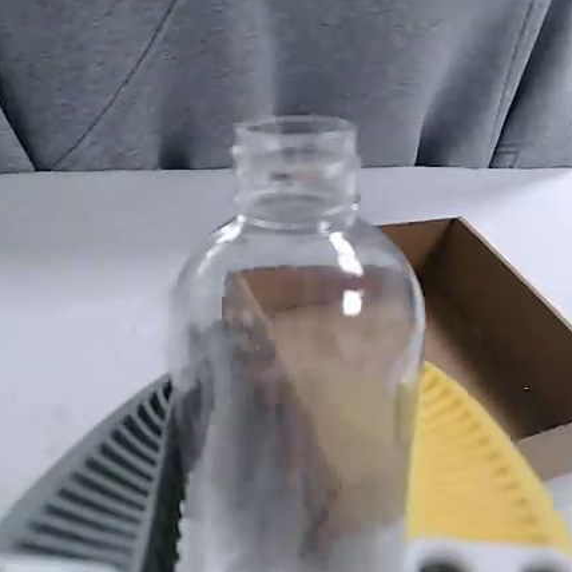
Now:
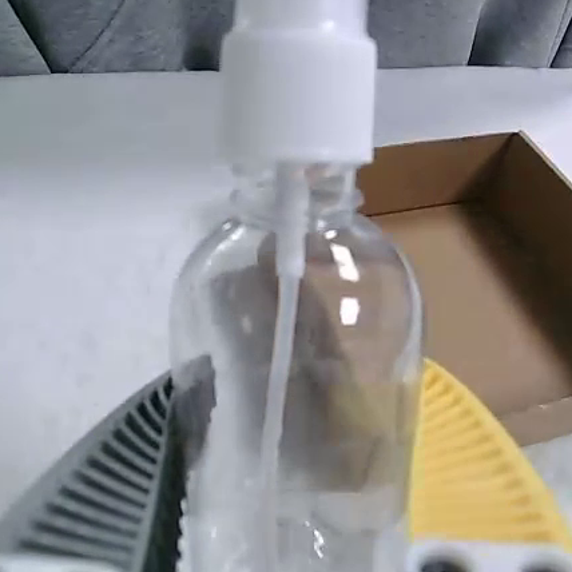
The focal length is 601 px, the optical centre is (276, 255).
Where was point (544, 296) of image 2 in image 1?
[491, 363]
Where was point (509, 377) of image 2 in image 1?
hidden
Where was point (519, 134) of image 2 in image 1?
[458, 219]
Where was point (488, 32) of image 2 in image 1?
[431, 139]
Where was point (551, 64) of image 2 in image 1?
[489, 165]
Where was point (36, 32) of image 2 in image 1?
[24, 135]
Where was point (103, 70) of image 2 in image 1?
[84, 168]
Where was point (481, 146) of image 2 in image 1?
[425, 230]
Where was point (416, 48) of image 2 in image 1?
[368, 152]
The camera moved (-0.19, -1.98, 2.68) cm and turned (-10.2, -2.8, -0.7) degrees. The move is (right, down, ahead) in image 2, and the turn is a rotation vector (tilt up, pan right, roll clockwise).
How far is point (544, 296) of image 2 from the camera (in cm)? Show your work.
Match in image 1: (491, 363)
Lens distortion: small
Corrected for the turn = (491, 363) rotated by (10.2, 2.8, 0.7) degrees = (520, 259)
Shift in y = 259 - 296 = -37 px
Pixels from centre = 259 - 255 = 4 px
Depth = (focal length * move down - pixels from centre * move ahead) / shift = (601 * (-1.98) - 4 * 2.68) / (-37) = (-1189.98 - 10.72) / (-37) = -1200.7 / (-37) = 32.5 cm
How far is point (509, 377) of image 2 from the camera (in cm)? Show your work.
Match in image 1: hidden, so can't triangulate
Estimated depth ~ 28.4 cm
